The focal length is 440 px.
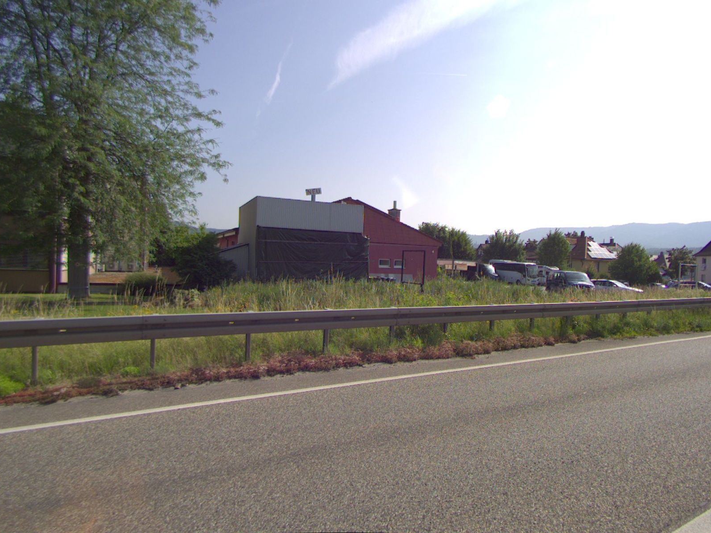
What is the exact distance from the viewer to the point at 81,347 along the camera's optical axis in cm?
613

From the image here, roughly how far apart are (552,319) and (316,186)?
1585cm

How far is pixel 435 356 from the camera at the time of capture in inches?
301

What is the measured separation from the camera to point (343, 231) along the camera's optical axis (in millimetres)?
24486

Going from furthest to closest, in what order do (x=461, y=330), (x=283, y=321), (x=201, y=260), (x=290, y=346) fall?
1. (x=201, y=260)
2. (x=461, y=330)
3. (x=290, y=346)
4. (x=283, y=321)

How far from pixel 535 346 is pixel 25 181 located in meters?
17.3

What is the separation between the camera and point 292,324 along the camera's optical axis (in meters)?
6.53

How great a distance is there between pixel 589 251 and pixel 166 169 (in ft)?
244

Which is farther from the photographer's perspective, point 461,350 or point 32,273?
point 32,273

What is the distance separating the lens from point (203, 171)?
71.5ft

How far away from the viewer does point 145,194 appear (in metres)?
20.4

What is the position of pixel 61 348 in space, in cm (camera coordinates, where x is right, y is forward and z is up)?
(-413, 603, -110)

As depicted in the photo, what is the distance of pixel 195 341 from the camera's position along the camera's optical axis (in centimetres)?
711

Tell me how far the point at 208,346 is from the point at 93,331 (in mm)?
1846

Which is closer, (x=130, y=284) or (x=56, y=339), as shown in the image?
(x=56, y=339)

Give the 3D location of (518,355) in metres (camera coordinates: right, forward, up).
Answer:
(2.93, 7.93, -1.54)

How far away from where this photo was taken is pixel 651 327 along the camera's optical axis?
38.8ft

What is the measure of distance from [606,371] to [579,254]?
250 ft

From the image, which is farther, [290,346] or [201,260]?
[201,260]

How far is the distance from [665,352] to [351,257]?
17.4 m

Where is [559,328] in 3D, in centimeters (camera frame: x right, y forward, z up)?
(477, 1036, -139)

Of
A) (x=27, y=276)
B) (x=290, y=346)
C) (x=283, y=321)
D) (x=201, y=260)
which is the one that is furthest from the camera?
(x=27, y=276)

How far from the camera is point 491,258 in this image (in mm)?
65534
